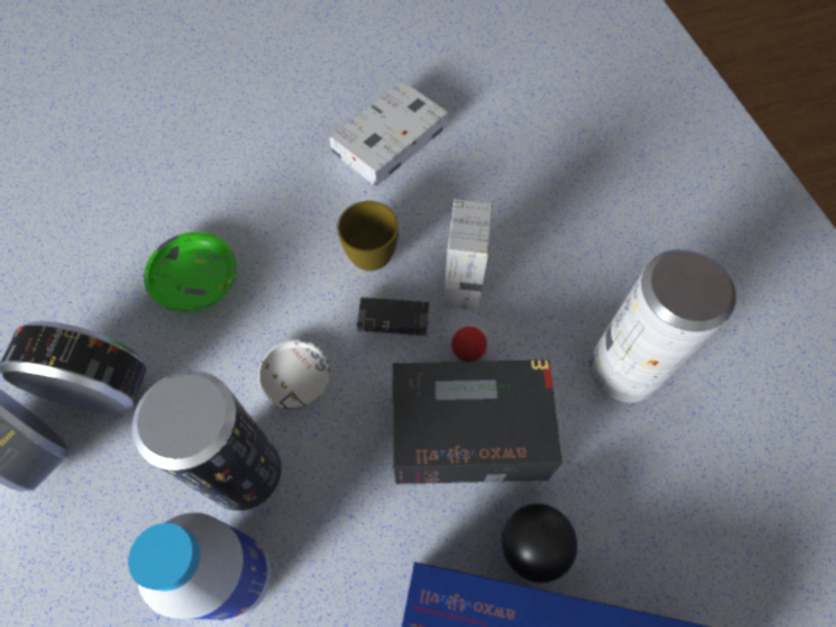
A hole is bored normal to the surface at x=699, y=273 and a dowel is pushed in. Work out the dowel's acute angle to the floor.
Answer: 90 deg.
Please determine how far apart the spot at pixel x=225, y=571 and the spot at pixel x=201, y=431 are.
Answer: 3 inches.
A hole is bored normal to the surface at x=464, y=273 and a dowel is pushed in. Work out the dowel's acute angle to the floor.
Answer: 0 deg.
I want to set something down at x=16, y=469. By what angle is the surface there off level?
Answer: 69 deg.
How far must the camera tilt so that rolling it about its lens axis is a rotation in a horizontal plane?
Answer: 26 deg.
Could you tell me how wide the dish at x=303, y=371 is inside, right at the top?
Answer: 2 inches.
